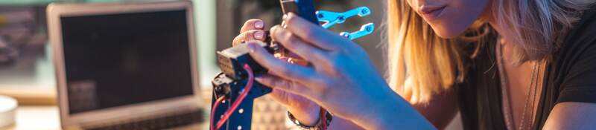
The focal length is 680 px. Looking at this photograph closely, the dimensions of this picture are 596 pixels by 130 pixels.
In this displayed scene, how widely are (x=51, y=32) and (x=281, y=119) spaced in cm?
43

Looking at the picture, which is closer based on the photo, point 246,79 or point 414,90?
point 246,79

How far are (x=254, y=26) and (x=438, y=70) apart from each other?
52 cm

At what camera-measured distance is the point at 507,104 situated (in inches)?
44.2

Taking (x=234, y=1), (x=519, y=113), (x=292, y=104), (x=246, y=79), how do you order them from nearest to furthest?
1. (x=246, y=79)
2. (x=292, y=104)
3. (x=519, y=113)
4. (x=234, y=1)

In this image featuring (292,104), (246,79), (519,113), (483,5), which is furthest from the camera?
(519,113)

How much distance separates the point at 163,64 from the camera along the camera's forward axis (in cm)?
129

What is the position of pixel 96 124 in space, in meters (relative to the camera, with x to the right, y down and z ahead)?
(-0.36, 0.11, 1.21)

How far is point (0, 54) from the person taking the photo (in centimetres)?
147

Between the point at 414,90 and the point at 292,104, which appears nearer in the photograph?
the point at 292,104

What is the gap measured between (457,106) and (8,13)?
3.17ft

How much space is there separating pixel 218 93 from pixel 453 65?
670mm

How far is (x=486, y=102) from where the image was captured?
1152 millimetres

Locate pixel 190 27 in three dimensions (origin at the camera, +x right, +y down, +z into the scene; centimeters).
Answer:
(-21, -7, 131)

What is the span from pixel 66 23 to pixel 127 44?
0.12 m

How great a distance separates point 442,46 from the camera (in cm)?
116

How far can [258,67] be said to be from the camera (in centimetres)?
58

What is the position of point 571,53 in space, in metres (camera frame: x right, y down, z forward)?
(0.36, -0.02, 0.89)

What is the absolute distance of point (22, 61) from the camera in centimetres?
155

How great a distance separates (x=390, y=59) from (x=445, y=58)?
3.7 inches

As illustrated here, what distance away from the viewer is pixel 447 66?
3.85 feet

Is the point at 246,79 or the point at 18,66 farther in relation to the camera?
the point at 18,66

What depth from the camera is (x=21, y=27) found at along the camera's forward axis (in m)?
1.49
